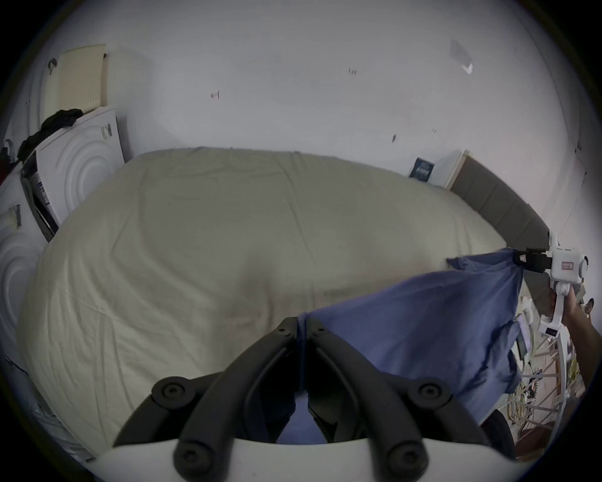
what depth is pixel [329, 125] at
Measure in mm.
Approximately 795 millimeters
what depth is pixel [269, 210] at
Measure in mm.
Approximately 427 millimeters
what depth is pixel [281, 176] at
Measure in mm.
Approximately 577 millimeters
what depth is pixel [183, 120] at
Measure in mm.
Approximately 680 millimeters
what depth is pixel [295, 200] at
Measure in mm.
Approximately 477 millimeters
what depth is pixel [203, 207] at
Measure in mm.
Approximately 394 millimeters
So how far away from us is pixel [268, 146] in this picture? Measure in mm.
Approximately 857 millimeters
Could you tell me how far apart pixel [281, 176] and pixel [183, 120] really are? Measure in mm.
Approximately 726 millimeters
